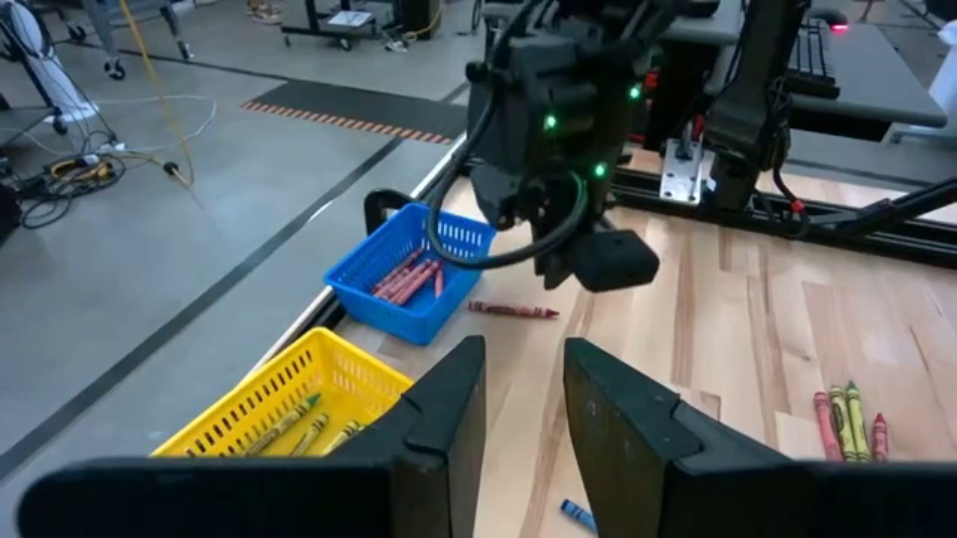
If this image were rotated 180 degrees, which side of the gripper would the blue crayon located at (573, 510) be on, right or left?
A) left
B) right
A

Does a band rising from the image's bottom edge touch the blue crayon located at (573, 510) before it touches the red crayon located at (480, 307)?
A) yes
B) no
A

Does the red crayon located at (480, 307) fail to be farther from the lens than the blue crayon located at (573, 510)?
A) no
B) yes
A

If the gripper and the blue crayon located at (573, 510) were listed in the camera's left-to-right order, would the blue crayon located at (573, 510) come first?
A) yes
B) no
B

